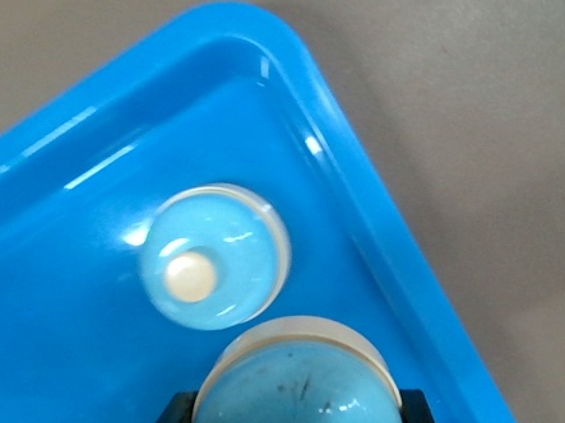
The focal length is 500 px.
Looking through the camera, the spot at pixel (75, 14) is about 0.236 m away.
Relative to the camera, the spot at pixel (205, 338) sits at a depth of 0.244 m.
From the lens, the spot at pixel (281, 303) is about 0.235 m away.
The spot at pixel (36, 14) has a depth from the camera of 0.239 m.
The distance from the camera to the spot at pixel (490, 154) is 0.211 m.
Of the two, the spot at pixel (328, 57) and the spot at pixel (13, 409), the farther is the spot at pixel (13, 409).
